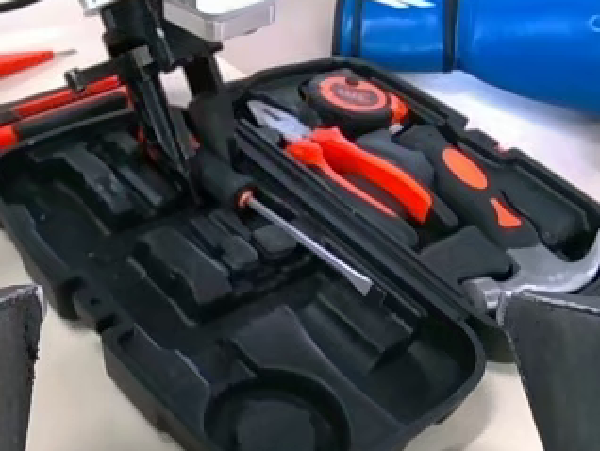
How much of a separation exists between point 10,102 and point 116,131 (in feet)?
0.23

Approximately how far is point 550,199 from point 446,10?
7.81 inches

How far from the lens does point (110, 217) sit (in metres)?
0.35

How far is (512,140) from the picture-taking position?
0.52 m

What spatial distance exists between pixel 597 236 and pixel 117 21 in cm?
26.3

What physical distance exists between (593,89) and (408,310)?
0.29 meters

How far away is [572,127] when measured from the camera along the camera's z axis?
553mm

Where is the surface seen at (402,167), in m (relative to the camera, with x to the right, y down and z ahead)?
(0.055, -0.031, 0.420)

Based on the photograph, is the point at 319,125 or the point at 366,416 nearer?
the point at 366,416

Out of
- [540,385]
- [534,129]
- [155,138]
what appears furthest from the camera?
[534,129]

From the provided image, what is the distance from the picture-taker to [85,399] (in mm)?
288

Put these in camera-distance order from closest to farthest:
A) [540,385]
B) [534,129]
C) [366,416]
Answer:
[540,385] < [366,416] < [534,129]

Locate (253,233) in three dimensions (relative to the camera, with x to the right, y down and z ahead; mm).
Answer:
(-22, 4, 353)

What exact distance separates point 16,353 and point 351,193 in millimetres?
314

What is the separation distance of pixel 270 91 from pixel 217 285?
18.1cm

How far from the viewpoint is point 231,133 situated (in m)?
0.39

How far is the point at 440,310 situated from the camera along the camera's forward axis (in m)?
0.33

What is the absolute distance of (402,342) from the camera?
32.4cm

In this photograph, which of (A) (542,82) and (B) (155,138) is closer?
(B) (155,138)

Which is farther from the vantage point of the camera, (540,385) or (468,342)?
(468,342)

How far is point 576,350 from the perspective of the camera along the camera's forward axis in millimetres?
86

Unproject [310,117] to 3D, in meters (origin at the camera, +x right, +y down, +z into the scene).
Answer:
(0.005, -0.064, 0.455)

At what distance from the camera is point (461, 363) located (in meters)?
0.32
